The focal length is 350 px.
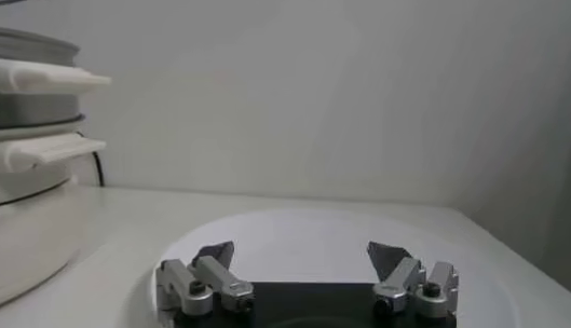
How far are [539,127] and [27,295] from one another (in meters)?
0.750

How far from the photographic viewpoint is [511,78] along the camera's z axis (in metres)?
0.585

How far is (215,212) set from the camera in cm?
54.4

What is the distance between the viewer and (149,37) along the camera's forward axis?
581 mm

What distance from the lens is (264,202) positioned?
1.989ft

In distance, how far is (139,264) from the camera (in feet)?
1.233

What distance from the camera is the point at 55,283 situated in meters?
0.333

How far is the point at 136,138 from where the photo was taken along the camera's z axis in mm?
618

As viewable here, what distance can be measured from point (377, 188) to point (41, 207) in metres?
0.500

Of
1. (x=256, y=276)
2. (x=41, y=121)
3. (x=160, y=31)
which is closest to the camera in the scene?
(x=41, y=121)

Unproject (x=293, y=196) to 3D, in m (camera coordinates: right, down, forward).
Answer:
(0.013, 0.059, 0.639)

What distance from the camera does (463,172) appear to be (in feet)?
2.051

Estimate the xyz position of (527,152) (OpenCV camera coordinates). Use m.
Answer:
(0.424, -0.020, 0.615)

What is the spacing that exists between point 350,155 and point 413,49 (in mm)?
203

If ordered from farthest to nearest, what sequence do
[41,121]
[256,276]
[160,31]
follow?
1. [160,31]
2. [256,276]
3. [41,121]

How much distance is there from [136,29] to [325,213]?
42.6cm

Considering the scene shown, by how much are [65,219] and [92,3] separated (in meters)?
0.403

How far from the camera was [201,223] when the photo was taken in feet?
1.628

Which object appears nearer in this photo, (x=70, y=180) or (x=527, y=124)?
(x=70, y=180)

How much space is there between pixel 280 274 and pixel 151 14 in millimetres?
463

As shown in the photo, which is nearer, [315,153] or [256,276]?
[256,276]

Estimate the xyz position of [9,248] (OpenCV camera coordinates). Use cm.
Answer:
(-22.6, 6.9, 28.6)
